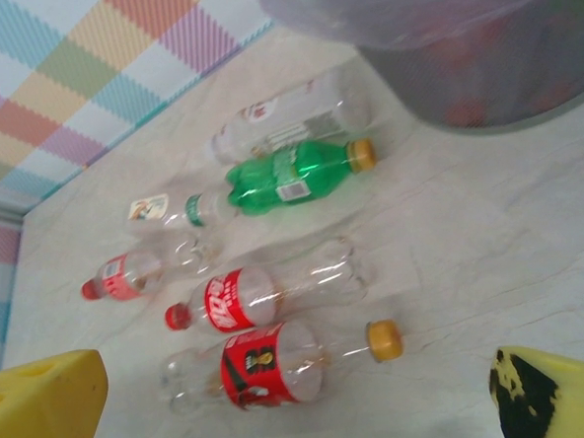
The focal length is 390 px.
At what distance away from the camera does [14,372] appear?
7.8cm

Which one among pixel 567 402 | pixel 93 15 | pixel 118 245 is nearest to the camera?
pixel 567 402

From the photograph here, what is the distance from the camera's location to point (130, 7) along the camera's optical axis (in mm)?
527

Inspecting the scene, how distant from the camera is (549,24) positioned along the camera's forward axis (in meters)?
0.22

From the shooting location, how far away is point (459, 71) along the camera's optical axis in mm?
256

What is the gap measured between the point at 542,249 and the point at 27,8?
0.65 metres

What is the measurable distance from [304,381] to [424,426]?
0.332ft

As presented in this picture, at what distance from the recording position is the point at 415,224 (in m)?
0.35

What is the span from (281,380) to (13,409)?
0.879ft

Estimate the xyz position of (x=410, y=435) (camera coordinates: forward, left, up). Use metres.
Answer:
(0.307, -0.095, -0.173)

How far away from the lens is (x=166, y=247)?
0.47 metres

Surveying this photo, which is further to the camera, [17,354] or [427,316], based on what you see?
[17,354]

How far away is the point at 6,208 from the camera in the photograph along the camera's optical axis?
88.0 centimetres

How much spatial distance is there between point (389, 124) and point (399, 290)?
6.70 inches

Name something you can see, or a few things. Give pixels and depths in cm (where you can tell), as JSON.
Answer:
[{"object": "green bottle", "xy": [289, 172], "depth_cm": 38.0}, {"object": "red-capped bottle", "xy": [265, 292], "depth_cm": 36.4}, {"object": "small red-labelled bottle", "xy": [128, 273], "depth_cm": 48.5}, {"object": "clear bottle", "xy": [286, 121]}, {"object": "white-labelled bottle", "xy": [171, 209], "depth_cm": 47.7}, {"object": "yellow-capped bottle", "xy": [275, 364], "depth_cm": 31.4}]

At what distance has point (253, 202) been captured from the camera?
0.42 meters

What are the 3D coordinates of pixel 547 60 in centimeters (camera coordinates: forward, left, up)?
(24.9, -16.4, 10.2)

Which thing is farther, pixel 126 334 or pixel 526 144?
pixel 126 334
